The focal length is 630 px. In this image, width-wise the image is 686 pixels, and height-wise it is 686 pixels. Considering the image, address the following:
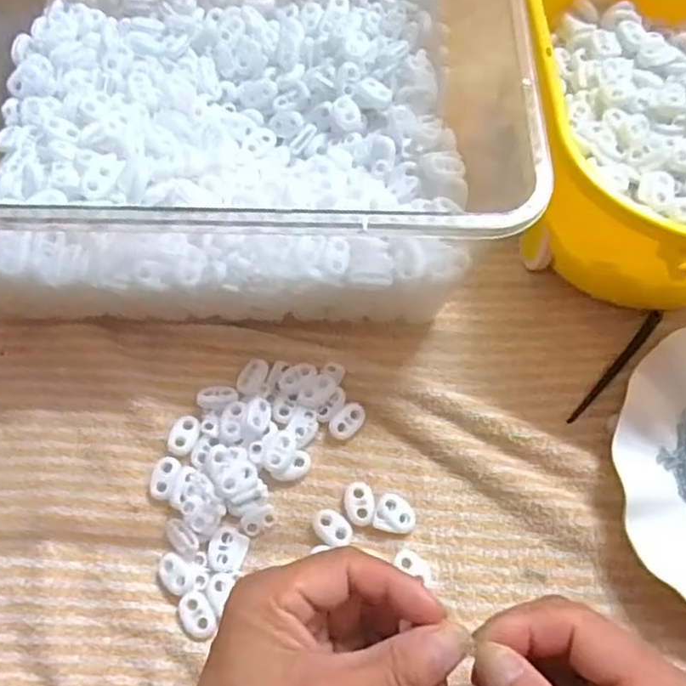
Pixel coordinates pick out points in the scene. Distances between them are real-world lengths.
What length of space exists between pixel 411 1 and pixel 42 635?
16.40 inches

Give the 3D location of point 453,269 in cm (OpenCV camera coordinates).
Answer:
(5.4, -3.6, 31.0)

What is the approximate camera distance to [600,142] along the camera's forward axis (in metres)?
0.36

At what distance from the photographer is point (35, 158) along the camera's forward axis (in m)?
0.35

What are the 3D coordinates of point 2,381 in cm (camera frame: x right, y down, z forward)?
(-19.9, 2.2, 37.1)

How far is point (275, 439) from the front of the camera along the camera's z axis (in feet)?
1.12

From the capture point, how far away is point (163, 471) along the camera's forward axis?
13.32 inches

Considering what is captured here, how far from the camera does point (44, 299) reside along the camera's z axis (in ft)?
1.09

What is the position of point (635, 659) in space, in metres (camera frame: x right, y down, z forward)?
(0.105, 0.114, 0.228)

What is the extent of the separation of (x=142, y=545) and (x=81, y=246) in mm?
156

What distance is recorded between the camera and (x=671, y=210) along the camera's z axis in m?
0.34

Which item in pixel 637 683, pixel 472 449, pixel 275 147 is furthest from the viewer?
pixel 275 147

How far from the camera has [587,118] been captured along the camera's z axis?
14.68 inches

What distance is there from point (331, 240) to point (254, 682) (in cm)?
19.5

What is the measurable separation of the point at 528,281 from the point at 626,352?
0.230 feet

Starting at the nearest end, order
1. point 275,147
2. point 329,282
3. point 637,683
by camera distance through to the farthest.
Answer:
point 637,683
point 329,282
point 275,147

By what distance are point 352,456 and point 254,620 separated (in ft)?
0.40

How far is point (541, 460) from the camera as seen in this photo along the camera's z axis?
34.5 cm

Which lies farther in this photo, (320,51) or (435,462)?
(320,51)

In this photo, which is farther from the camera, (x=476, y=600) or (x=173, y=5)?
(x=173, y=5)

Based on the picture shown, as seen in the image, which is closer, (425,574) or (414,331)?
(425,574)

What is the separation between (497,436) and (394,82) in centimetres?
21.8

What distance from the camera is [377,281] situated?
1.013ft
